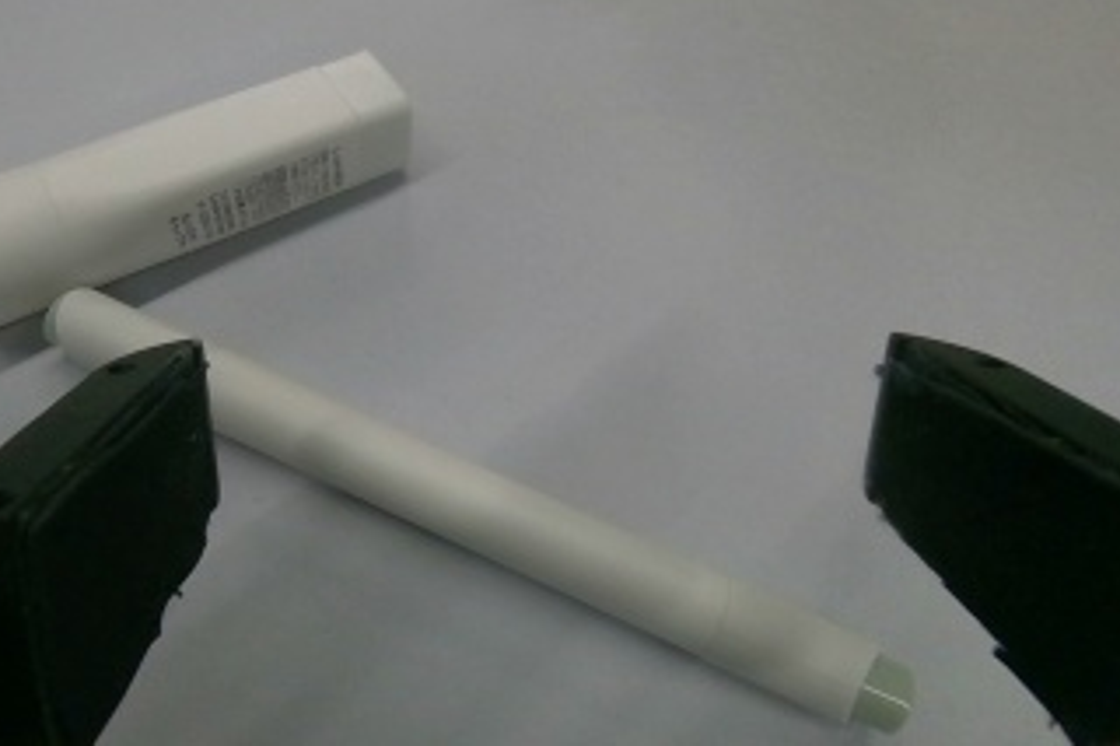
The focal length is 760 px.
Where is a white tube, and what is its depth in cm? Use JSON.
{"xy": [50, 229], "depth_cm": 12.6}
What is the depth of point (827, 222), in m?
0.167
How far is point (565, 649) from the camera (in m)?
0.117
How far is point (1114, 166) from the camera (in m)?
0.183
